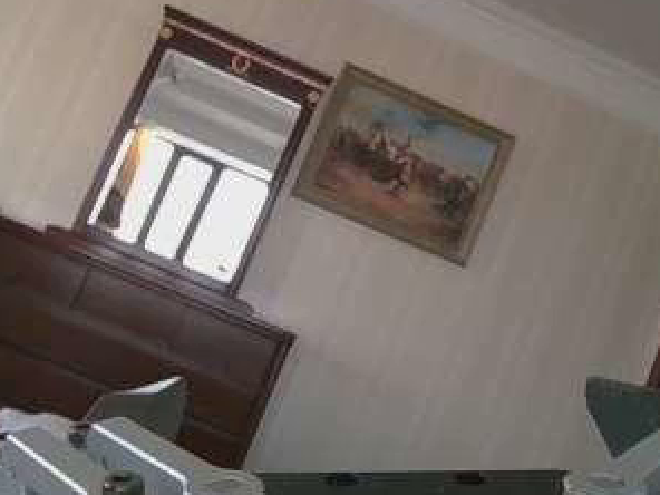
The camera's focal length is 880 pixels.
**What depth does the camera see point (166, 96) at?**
3.57 m

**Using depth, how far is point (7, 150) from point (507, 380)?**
2.28 m

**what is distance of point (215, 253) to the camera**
3.60 m

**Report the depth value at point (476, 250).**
3.79 m

